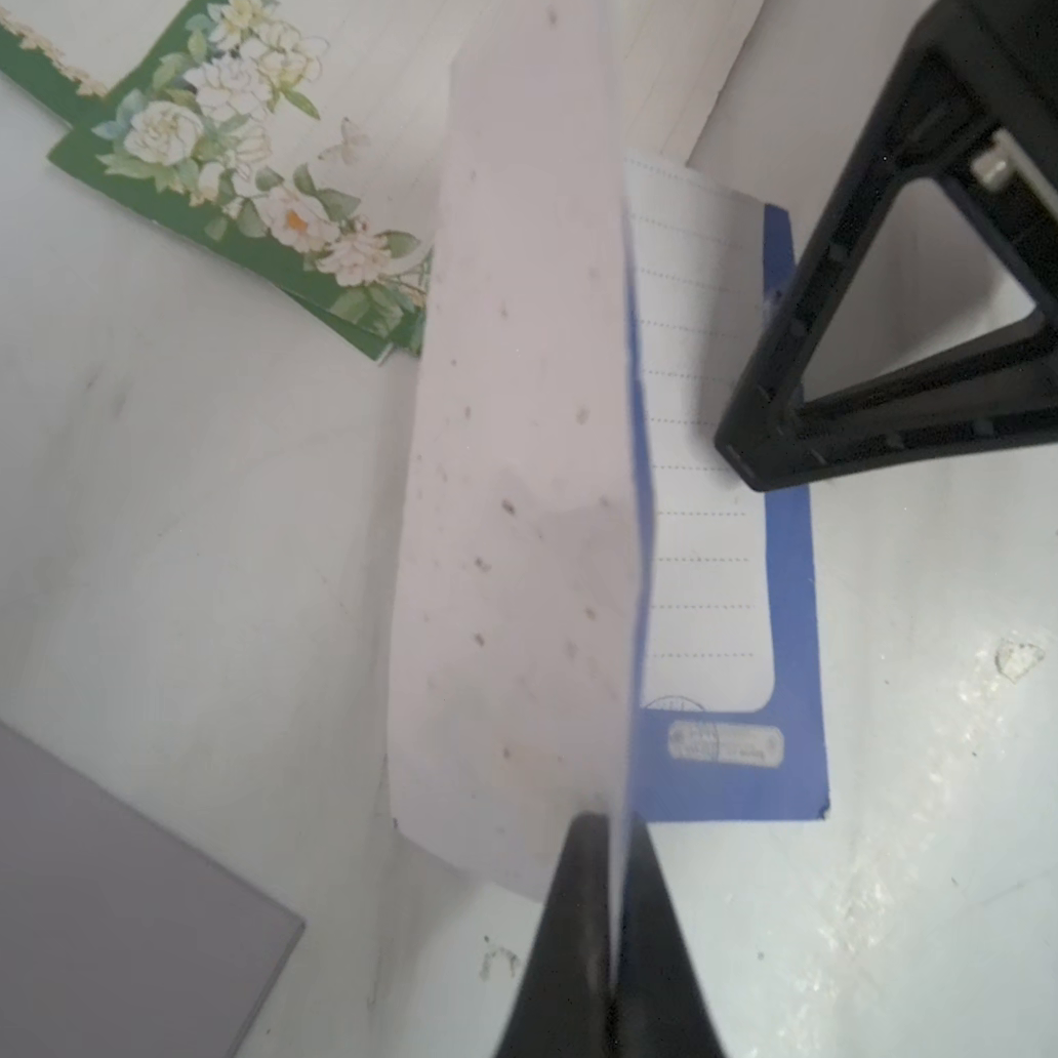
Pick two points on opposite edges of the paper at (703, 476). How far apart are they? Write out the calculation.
Physical size ~ 11.5 cm
Edge pixels: (694, 173), (710, 710)
Apparent size = sqrt((710 - 694)**2 + (710 - 173)**2) = 537 px
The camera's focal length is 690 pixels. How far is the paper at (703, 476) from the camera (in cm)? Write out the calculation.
Depth = focal length * physical size / apparent size = 690 * 11.5 / 537 = 14.8 cm
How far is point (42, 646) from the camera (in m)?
0.14
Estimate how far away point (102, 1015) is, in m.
0.13
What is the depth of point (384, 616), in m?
0.14
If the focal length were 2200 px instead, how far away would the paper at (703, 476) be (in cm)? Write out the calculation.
Depth = focal length * physical size / apparent size = 2200 * 11.5 / 537 = 47.1 cm
